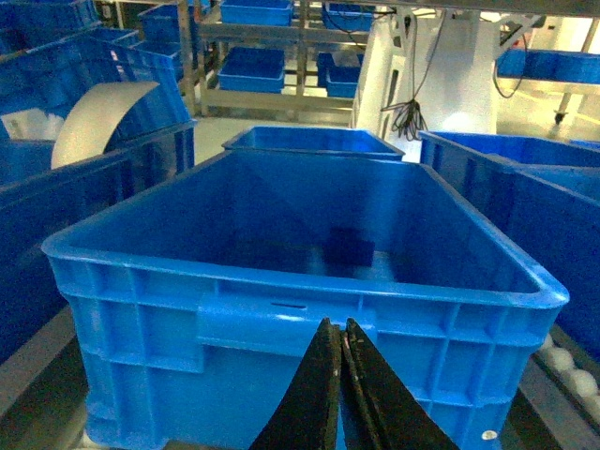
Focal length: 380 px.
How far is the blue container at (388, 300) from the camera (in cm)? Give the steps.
True size ≈ 30.4 cm
Edge pixels: (68, 300), (566, 300)
Size in the image = 566 − 68 = 498 px
Distance from the camera = focal length × true size ÷ size in the image = 380 × 30.4 ÷ 498 = 23.2 cm
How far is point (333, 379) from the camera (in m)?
0.07
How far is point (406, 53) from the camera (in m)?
1.19
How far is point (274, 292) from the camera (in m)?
0.22
